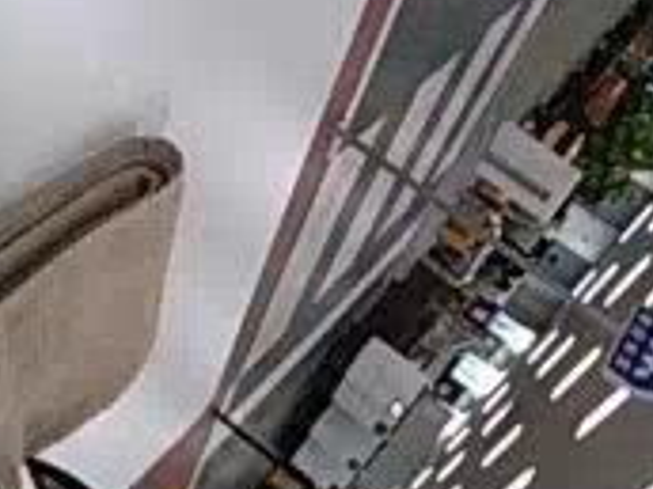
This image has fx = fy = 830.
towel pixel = [62, 308]
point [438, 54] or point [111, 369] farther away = point [438, 54]
